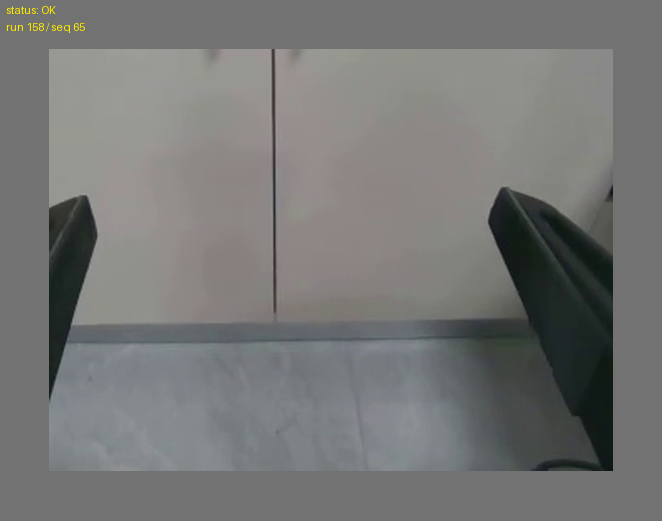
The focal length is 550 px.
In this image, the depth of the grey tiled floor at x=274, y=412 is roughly eighty-two centimetres.
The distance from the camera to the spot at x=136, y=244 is sixty-seven centimetres.
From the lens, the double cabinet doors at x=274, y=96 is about fifty-five centimetres away.
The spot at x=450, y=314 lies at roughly eighty-four centimetres from the camera.
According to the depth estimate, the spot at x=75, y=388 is eighty-one centimetres from the camera.
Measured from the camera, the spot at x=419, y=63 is fifty-five centimetres away.
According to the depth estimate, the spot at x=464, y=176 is sixty-six centimetres from the camera.
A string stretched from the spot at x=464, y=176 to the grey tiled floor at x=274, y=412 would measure forty-four centimetres.
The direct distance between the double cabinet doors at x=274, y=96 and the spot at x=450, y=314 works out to forty-five centimetres.
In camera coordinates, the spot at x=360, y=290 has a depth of seventy-eight centimetres.
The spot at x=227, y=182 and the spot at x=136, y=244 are fifteen centimetres apart.
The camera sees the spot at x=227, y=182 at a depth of sixty-two centimetres.
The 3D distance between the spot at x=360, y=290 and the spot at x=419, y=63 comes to thirty-four centimetres.
